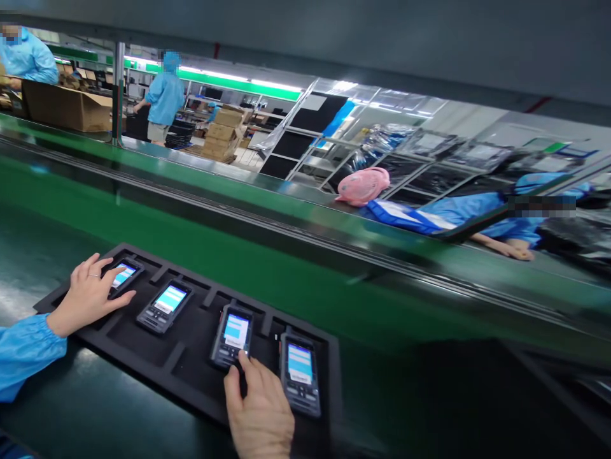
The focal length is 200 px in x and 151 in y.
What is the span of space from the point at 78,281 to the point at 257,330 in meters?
0.330

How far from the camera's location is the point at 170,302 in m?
0.307

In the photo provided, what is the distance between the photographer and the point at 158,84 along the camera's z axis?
1.657 meters

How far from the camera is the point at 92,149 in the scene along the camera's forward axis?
0.902 m

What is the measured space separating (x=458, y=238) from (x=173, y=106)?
283.7 cm

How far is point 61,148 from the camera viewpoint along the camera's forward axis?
0.897 meters

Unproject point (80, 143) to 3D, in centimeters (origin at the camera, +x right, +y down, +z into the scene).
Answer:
(-141.8, -83.0, 86.5)

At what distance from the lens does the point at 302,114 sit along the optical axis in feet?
9.620

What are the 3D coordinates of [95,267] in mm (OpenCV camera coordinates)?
(-306, 88, 220)

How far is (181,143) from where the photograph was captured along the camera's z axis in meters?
3.136

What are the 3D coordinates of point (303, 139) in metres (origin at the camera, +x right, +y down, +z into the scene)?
(-0.002, -1.655, 3.263)

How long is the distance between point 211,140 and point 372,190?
258.8 cm

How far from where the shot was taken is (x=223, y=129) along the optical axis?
8.841 feet

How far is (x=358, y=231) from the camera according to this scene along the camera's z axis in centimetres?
163.3

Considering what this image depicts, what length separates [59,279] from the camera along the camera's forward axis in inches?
9.55
